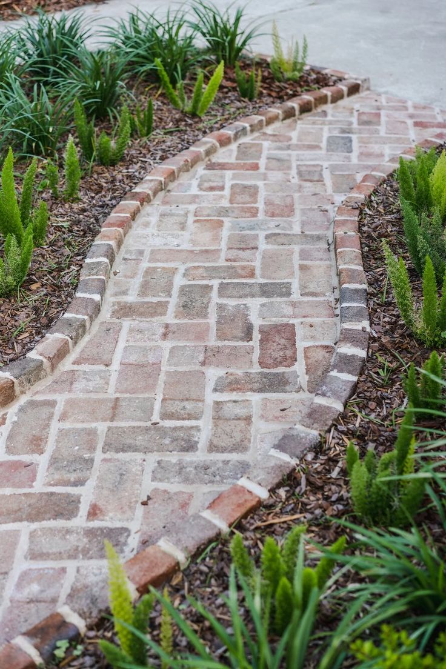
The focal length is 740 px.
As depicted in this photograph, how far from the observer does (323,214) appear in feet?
14.5

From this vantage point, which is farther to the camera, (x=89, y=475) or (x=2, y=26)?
(x=2, y=26)

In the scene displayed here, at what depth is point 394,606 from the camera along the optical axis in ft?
5.88

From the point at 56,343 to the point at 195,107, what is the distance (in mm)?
2754

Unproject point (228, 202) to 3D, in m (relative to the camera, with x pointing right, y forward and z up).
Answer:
(0.04, 4.59, 0.82)

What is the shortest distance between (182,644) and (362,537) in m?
0.56

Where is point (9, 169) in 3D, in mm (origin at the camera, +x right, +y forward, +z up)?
(-1017, 3535, 786)

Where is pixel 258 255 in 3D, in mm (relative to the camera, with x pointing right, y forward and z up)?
(195, 4062, 434)

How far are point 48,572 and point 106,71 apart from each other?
12.5ft

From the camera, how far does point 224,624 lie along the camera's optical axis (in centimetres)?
205

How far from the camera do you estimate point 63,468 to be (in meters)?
2.80

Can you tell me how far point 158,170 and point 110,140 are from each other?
434 mm

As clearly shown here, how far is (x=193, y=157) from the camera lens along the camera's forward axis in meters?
4.98

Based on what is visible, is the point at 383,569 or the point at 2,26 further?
the point at 2,26

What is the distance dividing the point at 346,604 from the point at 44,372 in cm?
176

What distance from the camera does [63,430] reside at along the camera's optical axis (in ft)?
9.79

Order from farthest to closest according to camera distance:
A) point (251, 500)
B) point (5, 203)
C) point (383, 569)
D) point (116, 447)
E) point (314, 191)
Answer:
point (314, 191) → point (5, 203) → point (116, 447) → point (251, 500) → point (383, 569)

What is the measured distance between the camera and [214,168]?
16.4 ft

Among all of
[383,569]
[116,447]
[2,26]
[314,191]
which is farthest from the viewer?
[2,26]

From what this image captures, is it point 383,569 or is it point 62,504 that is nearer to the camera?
point 383,569

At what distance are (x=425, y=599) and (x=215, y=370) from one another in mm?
1621

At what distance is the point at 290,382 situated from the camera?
10.5 ft

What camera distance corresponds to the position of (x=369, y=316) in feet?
11.2
